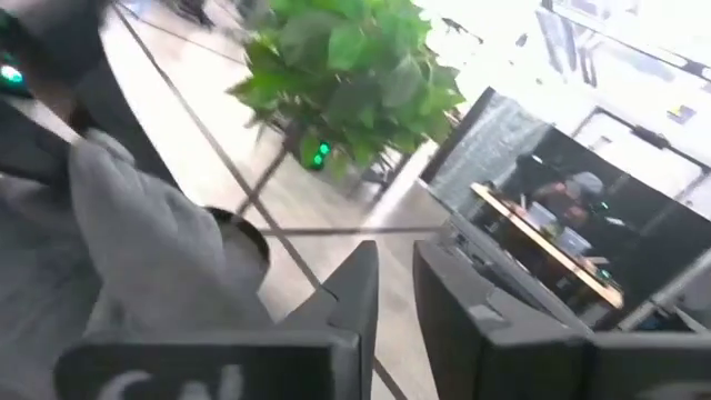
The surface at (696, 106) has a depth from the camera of 317 centimetres.
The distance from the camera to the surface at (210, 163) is 242 centimetres.
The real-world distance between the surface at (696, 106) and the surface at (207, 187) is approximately 411 centimetres.
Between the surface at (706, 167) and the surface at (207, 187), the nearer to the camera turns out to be the surface at (207, 187).
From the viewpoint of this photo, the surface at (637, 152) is 333 centimetres away.
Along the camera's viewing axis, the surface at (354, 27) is 25 centimetres out.
